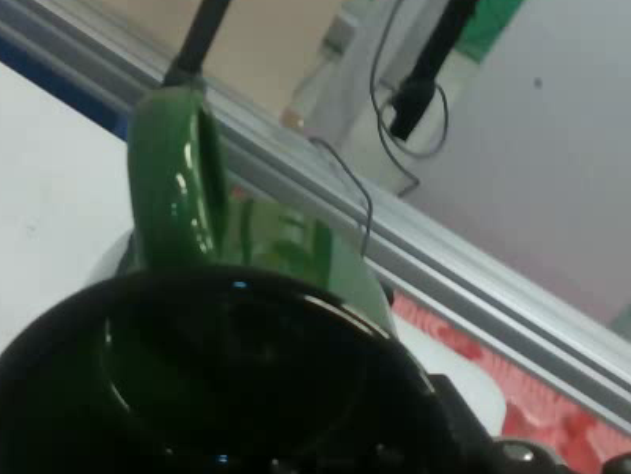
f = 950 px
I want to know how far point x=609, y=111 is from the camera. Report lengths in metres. 1.054 metres
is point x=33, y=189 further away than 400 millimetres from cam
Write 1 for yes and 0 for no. 1
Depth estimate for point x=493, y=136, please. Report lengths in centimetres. 110.7 centimetres
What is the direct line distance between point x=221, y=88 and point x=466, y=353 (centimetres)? 40.8 centimetres
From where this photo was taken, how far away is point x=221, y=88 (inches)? 38.6 inches
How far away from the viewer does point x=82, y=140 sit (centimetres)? 74.6 centimetres
